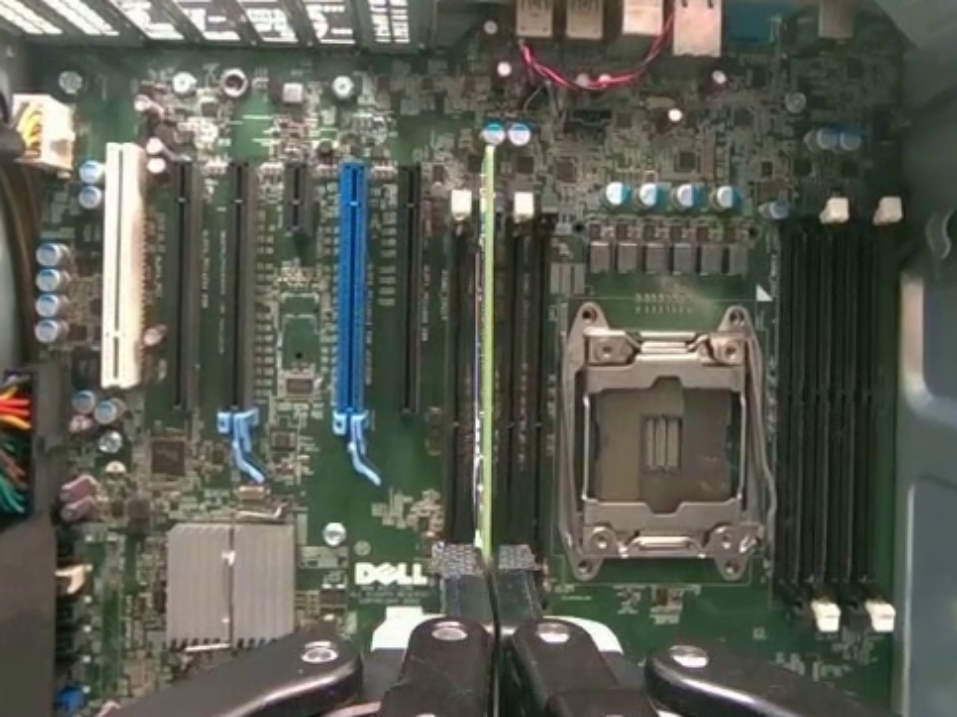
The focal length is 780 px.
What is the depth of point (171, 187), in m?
0.278
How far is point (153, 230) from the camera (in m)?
0.286
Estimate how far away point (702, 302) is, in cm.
29.3
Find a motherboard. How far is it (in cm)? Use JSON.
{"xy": [375, 309], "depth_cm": 28.8}
